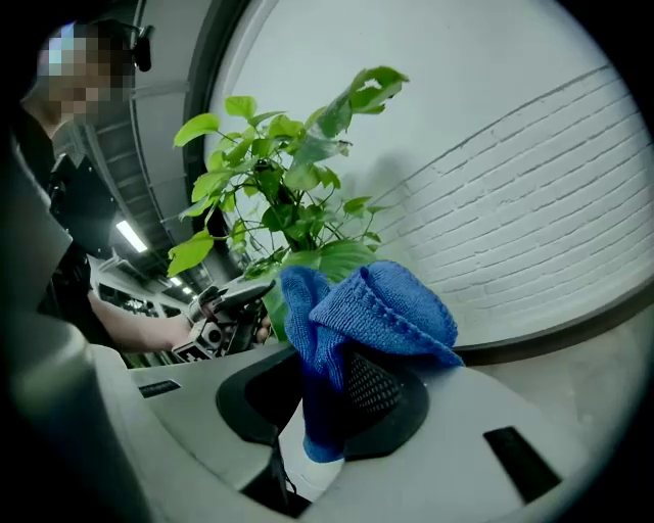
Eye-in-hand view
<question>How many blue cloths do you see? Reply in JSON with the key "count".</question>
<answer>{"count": 1}</answer>
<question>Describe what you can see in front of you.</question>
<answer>A blue cloth is draped over a black part on a pale surface, with a leafy green plant behind it, a white wall to the right, and a person holding a device on the left.</answer>
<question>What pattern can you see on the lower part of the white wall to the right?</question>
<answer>A brick pattern</answer>
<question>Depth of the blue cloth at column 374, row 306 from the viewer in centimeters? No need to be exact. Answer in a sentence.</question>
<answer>Measured from the camera, the blue cloth at column 374, row 306 is 8cm away.</answer>
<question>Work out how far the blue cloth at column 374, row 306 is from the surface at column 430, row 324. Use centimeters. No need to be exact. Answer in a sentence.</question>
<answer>The distance of the blue cloth at column 374, row 306 from the surface at column 430, row 324 is about 3cm.</answer>
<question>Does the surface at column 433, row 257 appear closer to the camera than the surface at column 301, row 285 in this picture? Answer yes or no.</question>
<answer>no</answer>
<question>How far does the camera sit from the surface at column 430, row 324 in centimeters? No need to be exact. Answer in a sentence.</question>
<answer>From the viewpoint of this photo, the surface at column 430, row 324 is 7cm away.</answer>
